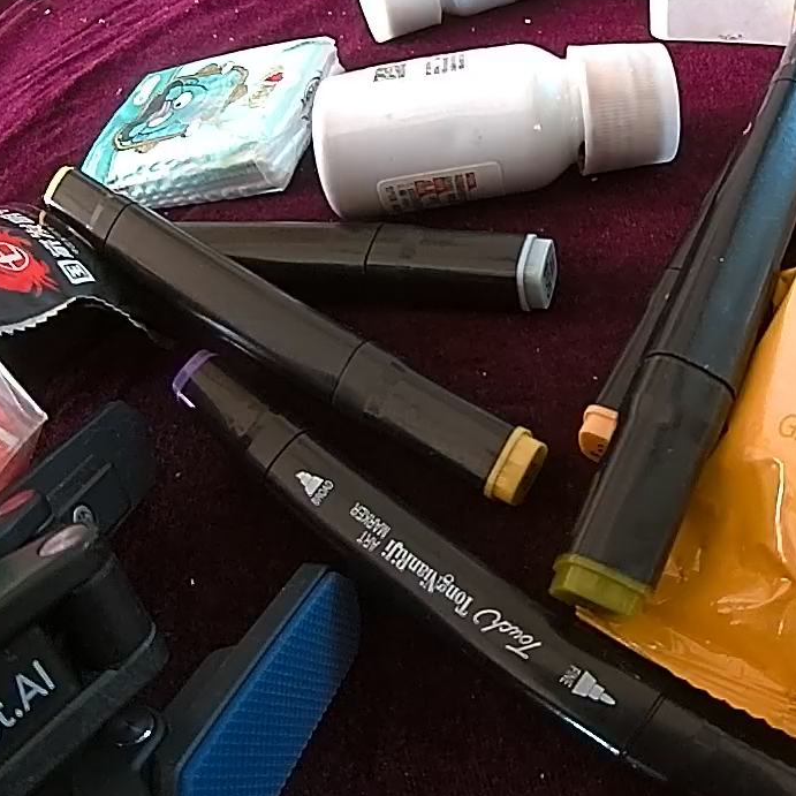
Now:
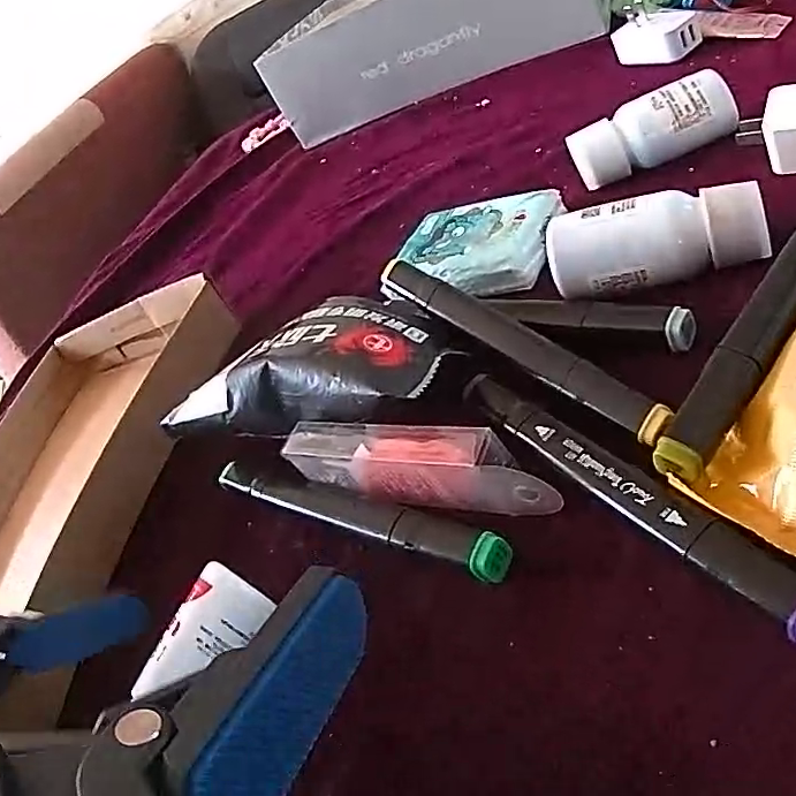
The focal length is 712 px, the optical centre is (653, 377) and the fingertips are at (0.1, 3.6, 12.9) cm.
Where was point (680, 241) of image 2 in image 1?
[537, 129]
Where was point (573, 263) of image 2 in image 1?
[357, 159]
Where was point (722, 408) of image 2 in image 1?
[674, 478]
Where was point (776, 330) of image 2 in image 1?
[748, 321]
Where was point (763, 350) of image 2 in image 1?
[733, 362]
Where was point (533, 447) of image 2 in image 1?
[300, 511]
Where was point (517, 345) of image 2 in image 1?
[245, 307]
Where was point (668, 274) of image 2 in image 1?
[509, 181]
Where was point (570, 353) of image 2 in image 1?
[343, 328]
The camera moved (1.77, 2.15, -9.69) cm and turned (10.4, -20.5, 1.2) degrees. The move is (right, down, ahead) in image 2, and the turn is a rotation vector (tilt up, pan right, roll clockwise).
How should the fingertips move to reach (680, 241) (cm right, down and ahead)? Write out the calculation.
Match in image 1: (537, 129)
Lens distortion: small
Without the rotation = (537, 129) rotated by (-10.4, 20.5, -1.2) degrees = (791, 267)
Shift in x = 791 - 680 = 111 px
Pixels from centre = 791 - 653 = 138 px
Depth = (focal length * move right - pixels from centre * move ahead) / shift = (712 * 1.77 - 138 * (-9.69)) / 111 = (1260.24 - (-1337.22)) / 111 = 2597.46 / 111 = 23.4 cm
Right of the camera = (x - centre x) * depth / focal length = (680 - 653) * 23.4 / 712 = 0.9 cm
Down from the camera = (y - centre y) * depth / focal length = (241 - 377) * 23.4 / 712 = -4.5 cm
Offset = (right, down, depth) - fingertips = (0.9, -4.5, 23.4) - (0.1, 3.6, 12.9) = (0.8, -8.1, 10.5) cm
Between the fingers? no
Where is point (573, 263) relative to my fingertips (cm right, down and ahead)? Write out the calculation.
Match in image 1: (357, 159)
Lens distortion: too large to triangulate
Depth by eye ≈ 24.7 cm
Right of the camera = (x - centre x) * depth / focal length = (573 - 653) * 24.7 / 712 = -2.8 cm
Down from the camera = (y - centre y) * depth / focal length = (263 - 377) * 24.7 / 712 = -4.0 cm
Offset = (right, down, depth) - fingertips = (-2.8, -4.0, 24.7) - (0.1, 3.6, 12.9) = (-2.9, -7.6, 11.8) cm
Between the fingers? no
